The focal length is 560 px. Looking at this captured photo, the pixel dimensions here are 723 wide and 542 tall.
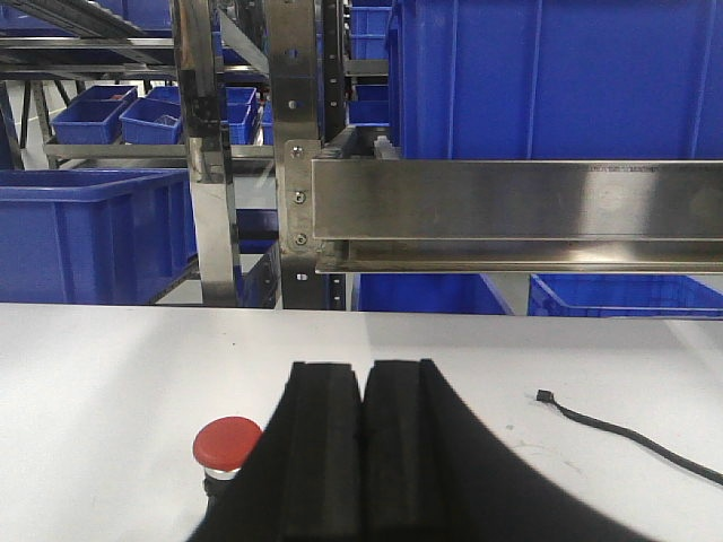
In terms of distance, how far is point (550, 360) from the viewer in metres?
0.49

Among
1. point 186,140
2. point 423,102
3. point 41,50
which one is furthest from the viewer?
point 41,50

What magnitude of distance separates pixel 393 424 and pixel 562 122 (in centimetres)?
43.6

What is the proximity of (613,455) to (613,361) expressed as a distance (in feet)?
0.40

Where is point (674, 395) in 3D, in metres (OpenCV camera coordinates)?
(0.246, 0.113, 0.439)

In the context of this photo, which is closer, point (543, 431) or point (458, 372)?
point (543, 431)

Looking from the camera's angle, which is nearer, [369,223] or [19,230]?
[369,223]

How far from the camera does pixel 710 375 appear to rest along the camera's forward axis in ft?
1.52

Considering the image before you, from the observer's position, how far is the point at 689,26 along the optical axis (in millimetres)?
454

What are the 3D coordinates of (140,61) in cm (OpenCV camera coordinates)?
(-38.8, -33.7, 99.0)

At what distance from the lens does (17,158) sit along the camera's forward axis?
4.084 feet

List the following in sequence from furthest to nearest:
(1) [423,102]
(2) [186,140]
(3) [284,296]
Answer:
1. (3) [284,296]
2. (2) [186,140]
3. (1) [423,102]

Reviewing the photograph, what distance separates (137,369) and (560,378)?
0.36 meters

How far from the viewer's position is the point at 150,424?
40.9cm

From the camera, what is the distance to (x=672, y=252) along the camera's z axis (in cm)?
52.5

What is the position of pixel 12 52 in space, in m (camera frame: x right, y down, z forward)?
(-0.539, -0.311, 0.869)

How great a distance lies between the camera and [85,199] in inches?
23.46

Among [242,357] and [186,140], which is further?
[186,140]

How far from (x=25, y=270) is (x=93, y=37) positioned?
38.2 cm

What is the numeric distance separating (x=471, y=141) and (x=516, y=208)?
6.8 cm

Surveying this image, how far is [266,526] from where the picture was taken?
6.7 centimetres

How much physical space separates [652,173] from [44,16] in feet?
2.20

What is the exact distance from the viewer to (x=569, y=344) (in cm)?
51.1
